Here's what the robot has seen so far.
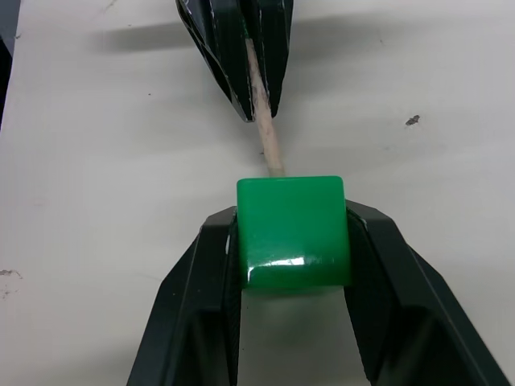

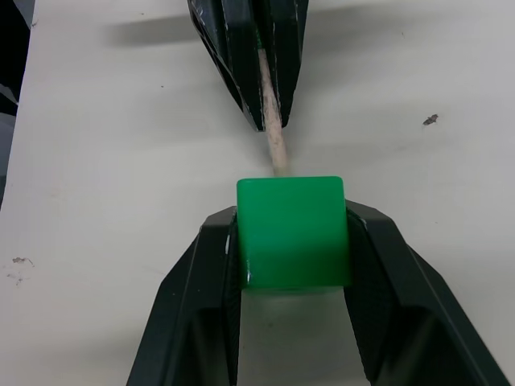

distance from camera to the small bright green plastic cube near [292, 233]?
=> 7.7 cm
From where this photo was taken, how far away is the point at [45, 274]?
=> 10.0 cm
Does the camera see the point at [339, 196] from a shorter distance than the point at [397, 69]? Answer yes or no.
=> Yes
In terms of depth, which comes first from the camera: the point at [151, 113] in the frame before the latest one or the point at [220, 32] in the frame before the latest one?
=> The point at [220, 32] in the frame before the latest one
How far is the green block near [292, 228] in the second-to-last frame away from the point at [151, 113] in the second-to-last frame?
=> 8.0 cm
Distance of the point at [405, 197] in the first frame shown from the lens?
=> 11.0 cm
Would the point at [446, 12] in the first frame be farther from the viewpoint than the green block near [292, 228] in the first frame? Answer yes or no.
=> Yes
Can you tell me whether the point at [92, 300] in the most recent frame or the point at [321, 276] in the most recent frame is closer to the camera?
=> The point at [321, 276] in the most recent frame
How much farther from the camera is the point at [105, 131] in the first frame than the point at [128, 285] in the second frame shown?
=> 2.3 cm
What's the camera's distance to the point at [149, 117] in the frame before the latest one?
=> 12.3 cm
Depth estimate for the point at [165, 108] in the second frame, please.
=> 12.3 cm
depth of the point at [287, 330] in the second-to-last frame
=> 8.8 cm
